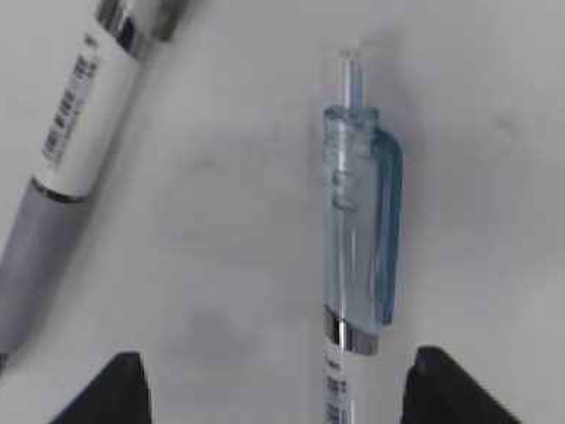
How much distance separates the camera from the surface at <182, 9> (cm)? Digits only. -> 13.8
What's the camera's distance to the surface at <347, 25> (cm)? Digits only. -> 13.9
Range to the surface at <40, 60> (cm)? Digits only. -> 14.3
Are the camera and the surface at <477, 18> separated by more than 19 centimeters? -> no
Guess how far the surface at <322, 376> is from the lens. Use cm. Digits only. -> 16.6
